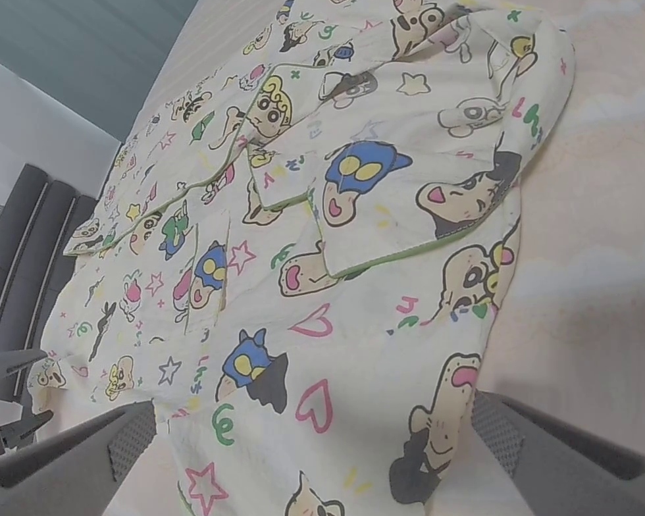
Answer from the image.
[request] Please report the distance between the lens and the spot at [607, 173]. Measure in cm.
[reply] 12.0 centimetres
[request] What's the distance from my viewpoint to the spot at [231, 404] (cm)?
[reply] 17.9 centimetres
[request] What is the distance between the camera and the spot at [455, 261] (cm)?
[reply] 14.2 centimetres
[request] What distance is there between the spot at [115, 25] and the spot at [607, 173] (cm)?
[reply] 202.9 centimetres
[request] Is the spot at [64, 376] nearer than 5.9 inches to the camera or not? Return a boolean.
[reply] false
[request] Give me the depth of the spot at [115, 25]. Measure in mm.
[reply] 1322 millimetres
